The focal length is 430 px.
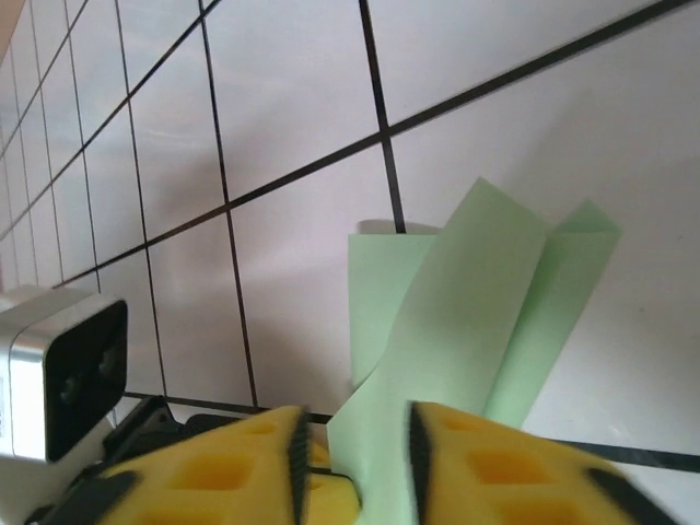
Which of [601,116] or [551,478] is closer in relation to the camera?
[551,478]

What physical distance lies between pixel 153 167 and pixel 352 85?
16.6 centimetres

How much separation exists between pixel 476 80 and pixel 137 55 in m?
0.241

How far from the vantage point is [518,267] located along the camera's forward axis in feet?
0.378

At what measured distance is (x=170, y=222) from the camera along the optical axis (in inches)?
10.04

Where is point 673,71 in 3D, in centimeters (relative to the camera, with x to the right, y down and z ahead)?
(7.0, -4.3, 9.3)

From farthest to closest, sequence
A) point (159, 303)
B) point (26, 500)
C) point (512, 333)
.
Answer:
point (159, 303), point (26, 500), point (512, 333)

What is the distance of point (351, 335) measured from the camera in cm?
16.2

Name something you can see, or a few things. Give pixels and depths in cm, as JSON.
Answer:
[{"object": "plane", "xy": [470, 317], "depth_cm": 12.5}]

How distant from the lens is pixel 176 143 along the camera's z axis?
9.60 inches

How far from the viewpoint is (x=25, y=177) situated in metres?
0.490

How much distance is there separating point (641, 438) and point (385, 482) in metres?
0.083

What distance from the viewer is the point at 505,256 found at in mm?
117

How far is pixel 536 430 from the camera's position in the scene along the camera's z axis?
0.386 ft

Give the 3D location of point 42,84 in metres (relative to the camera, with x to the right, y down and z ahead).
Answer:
(-0.305, -0.181, 0.424)

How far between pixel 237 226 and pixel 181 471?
15.4 centimetres

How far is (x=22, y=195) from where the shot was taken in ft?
1.651

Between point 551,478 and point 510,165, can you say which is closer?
point 551,478
